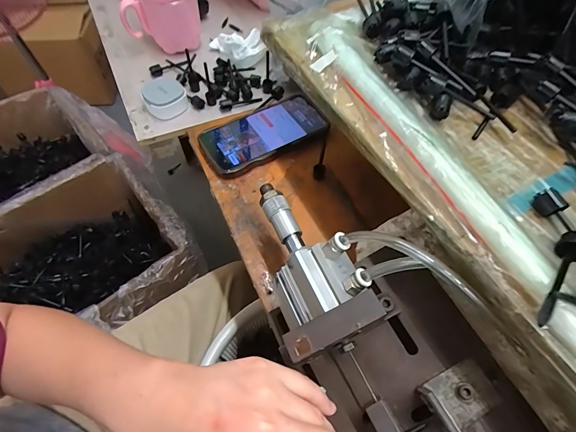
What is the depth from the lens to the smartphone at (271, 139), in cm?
42.8
